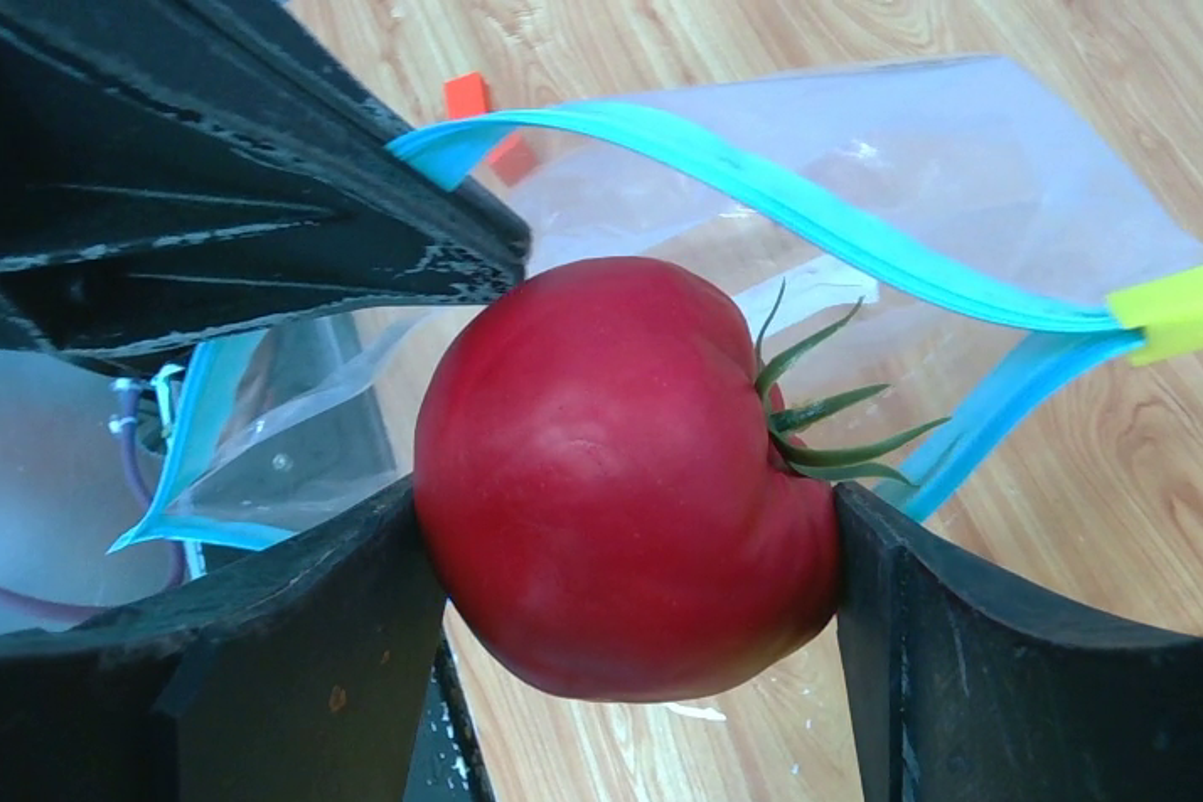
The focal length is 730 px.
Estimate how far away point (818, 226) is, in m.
0.11
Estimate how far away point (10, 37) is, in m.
0.08
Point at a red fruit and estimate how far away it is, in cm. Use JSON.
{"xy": [630, 529], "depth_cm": 10.2}
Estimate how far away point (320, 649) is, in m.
0.09
